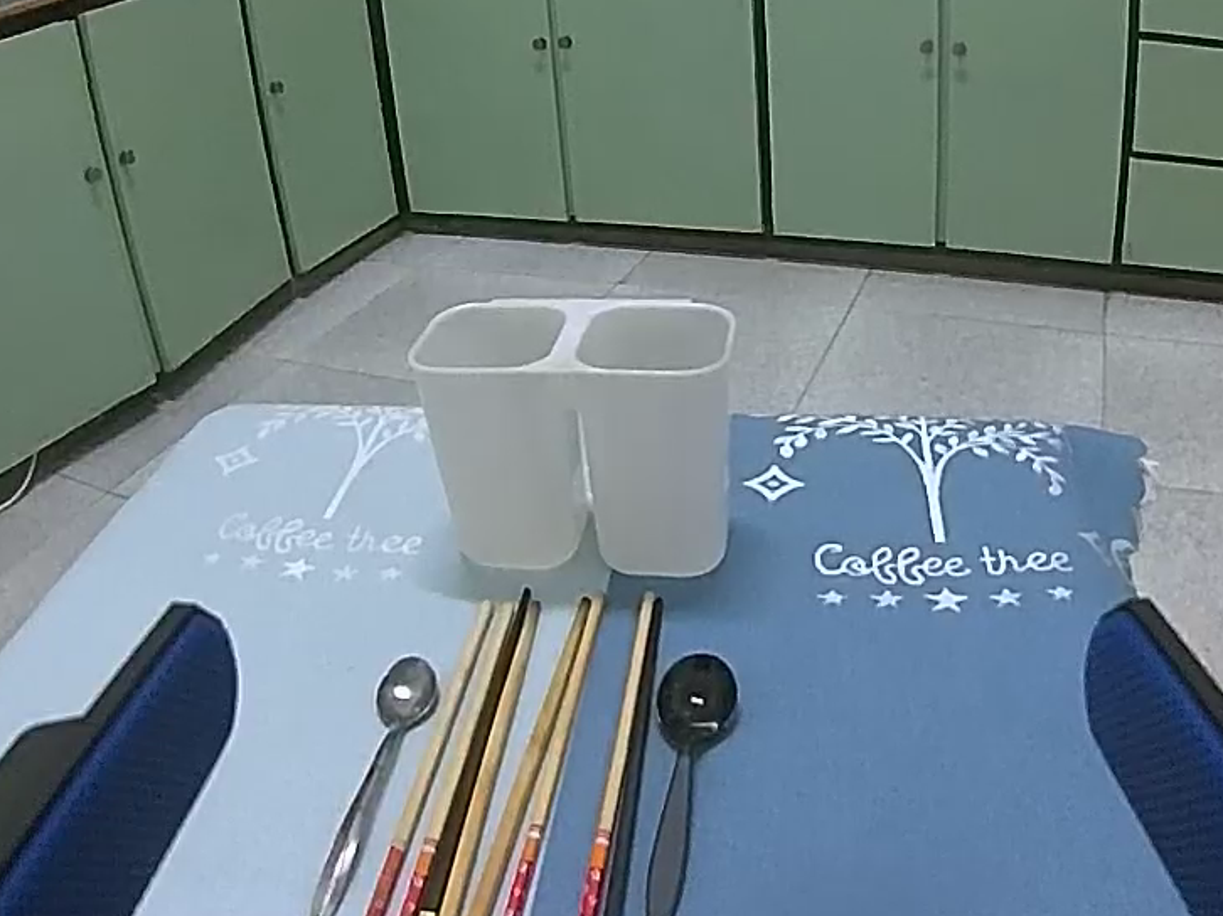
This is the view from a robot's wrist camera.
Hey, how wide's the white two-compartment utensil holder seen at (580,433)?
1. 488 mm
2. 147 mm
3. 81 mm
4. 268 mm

2

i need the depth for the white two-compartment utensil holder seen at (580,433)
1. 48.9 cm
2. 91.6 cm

1

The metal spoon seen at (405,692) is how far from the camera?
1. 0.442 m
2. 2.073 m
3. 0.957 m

1

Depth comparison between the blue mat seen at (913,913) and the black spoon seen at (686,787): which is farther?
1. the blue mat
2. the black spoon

2

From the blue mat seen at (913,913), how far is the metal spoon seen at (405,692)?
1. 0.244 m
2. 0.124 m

1

